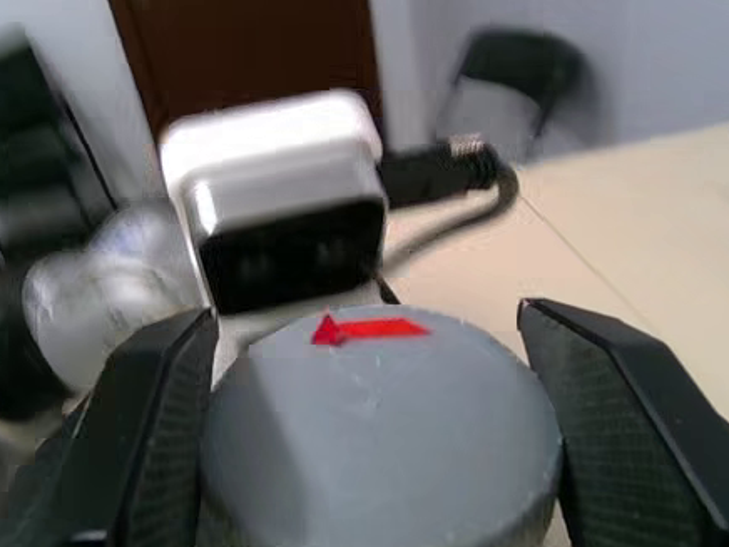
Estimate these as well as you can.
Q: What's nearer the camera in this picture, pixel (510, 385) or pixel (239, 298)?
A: pixel (510, 385)
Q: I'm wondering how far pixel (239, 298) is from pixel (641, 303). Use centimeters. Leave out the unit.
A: 40.8
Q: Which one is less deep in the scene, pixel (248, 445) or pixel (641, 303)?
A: pixel (248, 445)
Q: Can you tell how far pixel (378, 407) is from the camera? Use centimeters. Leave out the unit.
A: 8.3
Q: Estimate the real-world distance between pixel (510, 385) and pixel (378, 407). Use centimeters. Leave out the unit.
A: 1.8
